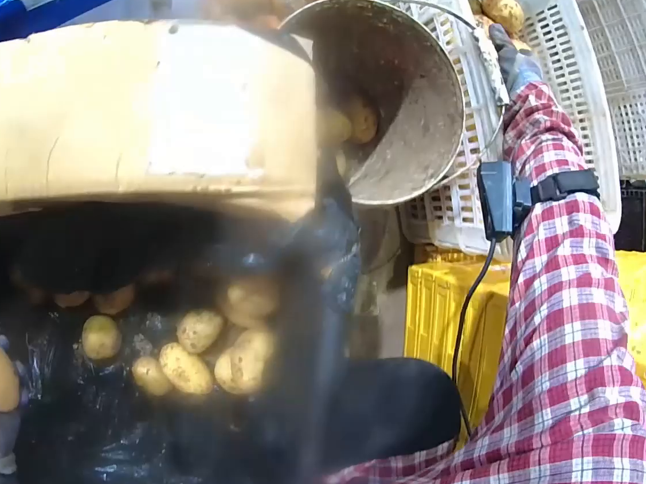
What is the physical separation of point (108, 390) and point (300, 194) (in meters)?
0.49

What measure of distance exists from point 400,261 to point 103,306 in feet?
1.83

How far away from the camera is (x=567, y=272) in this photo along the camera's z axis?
21.1cm

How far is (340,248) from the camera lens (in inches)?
10.96

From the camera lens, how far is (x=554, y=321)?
0.19 metres

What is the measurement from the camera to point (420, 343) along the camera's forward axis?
1.855 ft

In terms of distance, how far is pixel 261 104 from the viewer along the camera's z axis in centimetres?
24.9

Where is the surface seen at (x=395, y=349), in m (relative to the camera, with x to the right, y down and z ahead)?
(0.153, 0.223, 0.702)

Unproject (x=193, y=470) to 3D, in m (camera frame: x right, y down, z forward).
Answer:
(-0.151, 0.274, 0.336)

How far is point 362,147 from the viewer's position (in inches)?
24.23

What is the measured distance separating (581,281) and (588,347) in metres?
0.05

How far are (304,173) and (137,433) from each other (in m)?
0.44

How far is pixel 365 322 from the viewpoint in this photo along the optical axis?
0.67 m

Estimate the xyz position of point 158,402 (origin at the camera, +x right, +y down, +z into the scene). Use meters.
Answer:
(-0.252, 0.250, 0.463)

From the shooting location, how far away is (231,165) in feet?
0.81

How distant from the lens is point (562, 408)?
14.8cm

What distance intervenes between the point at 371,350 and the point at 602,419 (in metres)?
0.57

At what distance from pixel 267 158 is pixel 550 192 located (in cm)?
23.9
